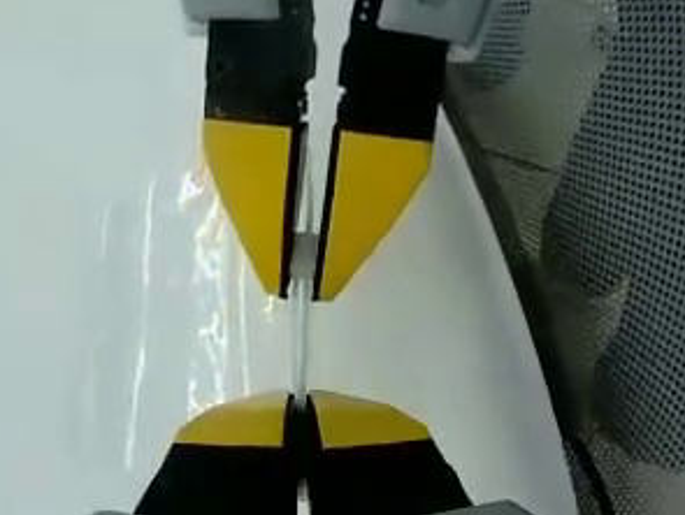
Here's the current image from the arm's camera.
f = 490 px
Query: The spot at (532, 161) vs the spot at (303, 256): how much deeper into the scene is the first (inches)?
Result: 4.1 in.
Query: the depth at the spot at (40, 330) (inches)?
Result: 10.6 in.
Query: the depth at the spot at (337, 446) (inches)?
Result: 3.6 in.
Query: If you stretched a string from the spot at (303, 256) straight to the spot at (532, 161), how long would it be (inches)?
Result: 6.1 in.
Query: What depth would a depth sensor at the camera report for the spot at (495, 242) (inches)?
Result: 8.8 in.
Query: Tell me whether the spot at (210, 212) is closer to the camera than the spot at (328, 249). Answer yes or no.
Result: No.
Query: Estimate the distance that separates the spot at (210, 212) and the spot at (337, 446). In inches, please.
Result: 7.9 in.
